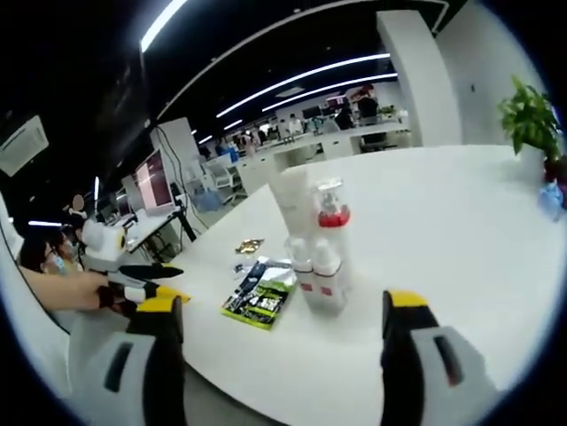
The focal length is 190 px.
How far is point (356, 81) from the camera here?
4006mm

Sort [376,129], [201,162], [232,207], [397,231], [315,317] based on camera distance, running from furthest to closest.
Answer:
[201,162] > [232,207] > [376,129] > [397,231] > [315,317]

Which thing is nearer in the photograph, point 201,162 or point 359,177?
point 359,177

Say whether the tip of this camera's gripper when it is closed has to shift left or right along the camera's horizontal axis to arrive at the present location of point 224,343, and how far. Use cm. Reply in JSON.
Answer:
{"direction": "left", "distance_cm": 10.0}

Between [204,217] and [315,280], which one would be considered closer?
[315,280]

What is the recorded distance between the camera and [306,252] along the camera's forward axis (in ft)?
0.690

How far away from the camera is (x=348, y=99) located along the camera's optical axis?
3940mm

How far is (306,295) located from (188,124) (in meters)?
5.187

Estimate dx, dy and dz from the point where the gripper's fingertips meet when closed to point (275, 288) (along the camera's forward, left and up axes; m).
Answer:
(0.179, 0.023, -0.078)

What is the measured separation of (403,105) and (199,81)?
5179mm

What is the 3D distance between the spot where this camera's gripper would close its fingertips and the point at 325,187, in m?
0.129

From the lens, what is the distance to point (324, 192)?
216 mm

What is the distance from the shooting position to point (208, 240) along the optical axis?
1.969 ft

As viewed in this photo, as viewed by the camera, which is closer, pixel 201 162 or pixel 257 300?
pixel 257 300

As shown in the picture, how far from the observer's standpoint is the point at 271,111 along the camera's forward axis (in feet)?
16.529

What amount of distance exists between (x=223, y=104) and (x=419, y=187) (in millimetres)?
5305

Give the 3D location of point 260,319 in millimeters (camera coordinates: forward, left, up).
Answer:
(253, 32, -166)

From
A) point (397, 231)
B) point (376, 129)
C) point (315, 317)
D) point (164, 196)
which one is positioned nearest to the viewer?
point (315, 317)

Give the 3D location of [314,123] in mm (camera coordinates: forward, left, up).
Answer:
(4501, -857, 2353)

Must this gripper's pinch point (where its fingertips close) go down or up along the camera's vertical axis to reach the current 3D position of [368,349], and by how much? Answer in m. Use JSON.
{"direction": "down", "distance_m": 0.107}

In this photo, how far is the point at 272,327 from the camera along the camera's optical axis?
9.40 inches

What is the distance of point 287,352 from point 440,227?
360mm

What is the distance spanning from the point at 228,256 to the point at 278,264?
16.8 cm

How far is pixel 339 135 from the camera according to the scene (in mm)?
2527

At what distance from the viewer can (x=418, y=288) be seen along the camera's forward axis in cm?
19.8

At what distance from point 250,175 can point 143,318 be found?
10.081ft

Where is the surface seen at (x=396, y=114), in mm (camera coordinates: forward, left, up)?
(3672, -2987, 2563)
